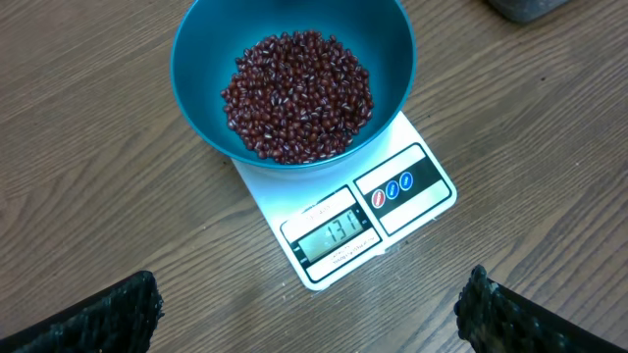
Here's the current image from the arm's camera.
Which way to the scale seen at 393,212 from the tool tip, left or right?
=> right
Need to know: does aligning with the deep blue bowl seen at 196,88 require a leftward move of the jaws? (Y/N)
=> Y.
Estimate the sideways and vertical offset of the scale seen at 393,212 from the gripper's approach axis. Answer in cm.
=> The gripper should go 6.7cm to the right and 7.2cm down.
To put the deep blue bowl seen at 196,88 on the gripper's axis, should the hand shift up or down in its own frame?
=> It's up.
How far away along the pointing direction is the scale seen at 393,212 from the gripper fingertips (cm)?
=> The scale seen at 393,212: 15.7cm.
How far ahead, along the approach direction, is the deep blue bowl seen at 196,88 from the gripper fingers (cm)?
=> That'd be 17.3cm.
